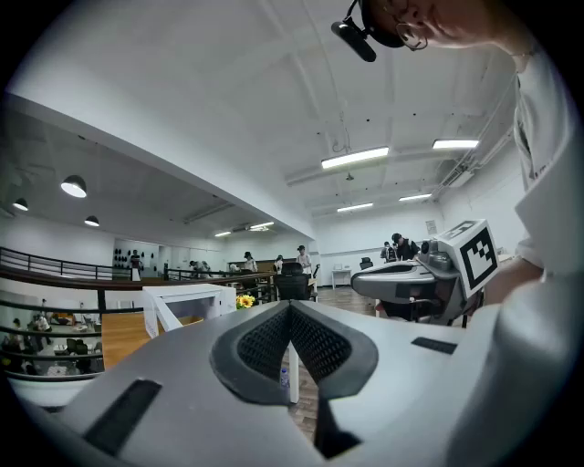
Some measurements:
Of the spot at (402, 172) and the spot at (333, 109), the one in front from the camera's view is the spot at (333, 109).
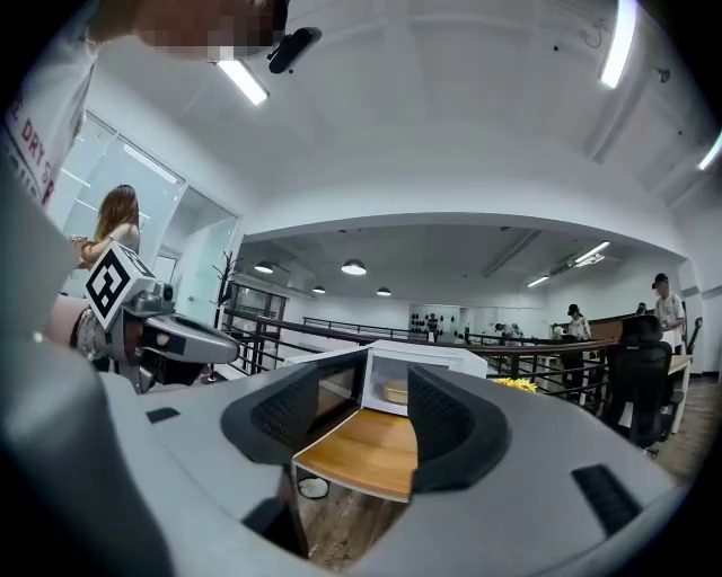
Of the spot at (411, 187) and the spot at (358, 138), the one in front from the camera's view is the spot at (411, 187).
